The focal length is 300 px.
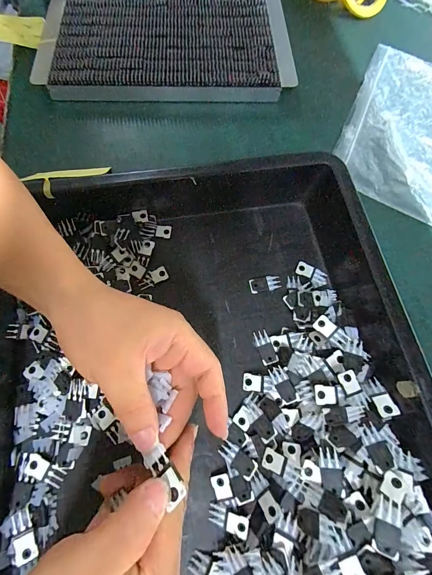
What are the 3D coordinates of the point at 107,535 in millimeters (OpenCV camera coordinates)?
(-56, 123, 165)

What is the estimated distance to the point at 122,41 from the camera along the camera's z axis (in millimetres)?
394

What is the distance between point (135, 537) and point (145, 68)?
0.490 metres

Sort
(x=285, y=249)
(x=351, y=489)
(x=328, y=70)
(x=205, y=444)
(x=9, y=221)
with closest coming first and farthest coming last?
(x=9, y=221) < (x=351, y=489) < (x=205, y=444) < (x=285, y=249) < (x=328, y=70)

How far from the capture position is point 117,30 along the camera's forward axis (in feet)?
1.328

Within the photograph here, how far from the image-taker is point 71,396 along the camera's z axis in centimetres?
28.1

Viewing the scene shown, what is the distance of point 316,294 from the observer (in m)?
0.321

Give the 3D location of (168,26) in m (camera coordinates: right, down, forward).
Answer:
(-0.076, -0.415, 0.424)

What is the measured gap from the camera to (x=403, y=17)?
536 millimetres

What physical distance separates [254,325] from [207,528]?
0.578ft

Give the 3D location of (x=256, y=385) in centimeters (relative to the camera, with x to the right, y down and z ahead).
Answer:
(3.7, 9.2, 30.9)

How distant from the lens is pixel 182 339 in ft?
0.693

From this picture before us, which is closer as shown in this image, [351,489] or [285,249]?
[351,489]

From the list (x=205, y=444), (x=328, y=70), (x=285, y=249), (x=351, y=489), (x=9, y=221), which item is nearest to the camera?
(x=9, y=221)

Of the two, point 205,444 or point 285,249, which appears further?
point 285,249

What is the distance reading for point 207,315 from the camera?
0.331 m

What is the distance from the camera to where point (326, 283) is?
34.7cm

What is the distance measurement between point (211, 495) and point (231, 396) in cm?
8.1

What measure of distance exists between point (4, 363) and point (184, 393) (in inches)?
7.69

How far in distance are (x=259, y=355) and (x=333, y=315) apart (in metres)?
0.084

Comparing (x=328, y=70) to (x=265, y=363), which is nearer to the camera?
(x=265, y=363)

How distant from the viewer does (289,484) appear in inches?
10.86

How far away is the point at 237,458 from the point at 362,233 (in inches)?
10.04
